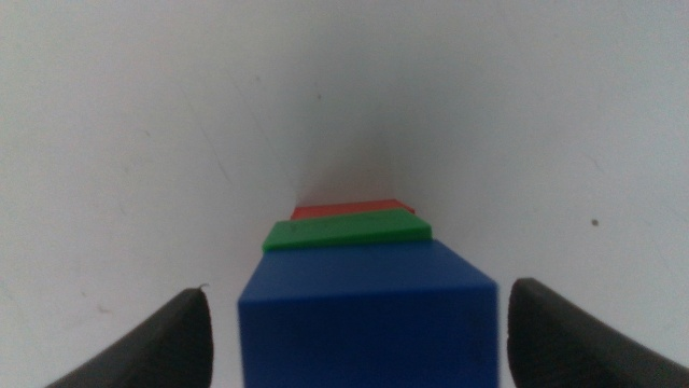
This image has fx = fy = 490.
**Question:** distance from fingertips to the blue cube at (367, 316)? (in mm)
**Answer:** 4

